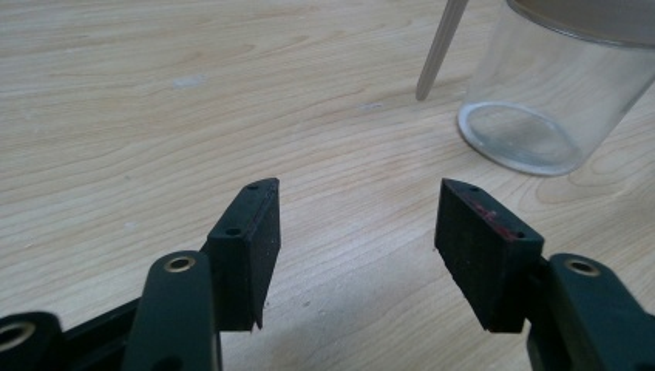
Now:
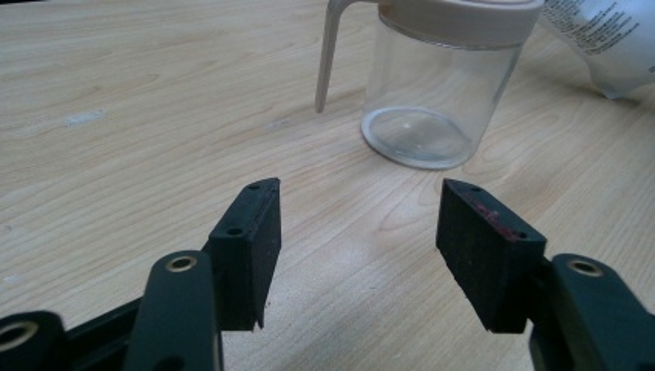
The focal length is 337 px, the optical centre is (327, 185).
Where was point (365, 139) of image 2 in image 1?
[461, 133]
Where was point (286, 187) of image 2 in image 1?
[379, 174]
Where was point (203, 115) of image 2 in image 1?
[296, 90]
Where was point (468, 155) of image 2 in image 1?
[578, 164]
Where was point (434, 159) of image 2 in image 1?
[540, 164]
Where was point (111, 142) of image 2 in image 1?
[213, 108]
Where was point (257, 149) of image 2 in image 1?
[350, 130]
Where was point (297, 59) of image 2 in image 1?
[389, 41]
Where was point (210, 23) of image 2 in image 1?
out of view
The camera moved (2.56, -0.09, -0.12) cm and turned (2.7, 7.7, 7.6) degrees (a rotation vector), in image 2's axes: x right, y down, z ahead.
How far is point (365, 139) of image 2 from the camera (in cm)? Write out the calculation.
Same point in image 1: (461, 133)
Lens distortion: small
With the camera's turn undone = (461, 133) rotated by (-2.7, -7.7, -7.6) degrees = (404, 137)
Disparity in x = 404 - 365 = 39 px
Pixels from centre = 404 - 327 = 77 px
Depth = (focal length · move right - pixels from centre · move ahead) / disparity = (337 · 2.56 - 77 · (-0.12)) / 39 = (862.72 - (-9.24)) / 39 = 871.96 / 39 = 22.4 cm
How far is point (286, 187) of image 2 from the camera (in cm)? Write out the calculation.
Same point in image 1: (379, 174)
Lens distortion: small
With the camera's turn undone = (379, 174) rotated by (-2.7, -7.7, -7.6) degrees = (333, 186)
Disparity in x = 333 - 286 = 47 px
Pixels from centre = 333 - 327 = 6 px
Depth = (focal length · move right - pixels from centre · move ahead) / disparity = (337 · 2.56 - 6 · (-0.12)) / 47 = (862.72 - (-0.72)) / 47 = 863.44 / 47 = 18.4 cm
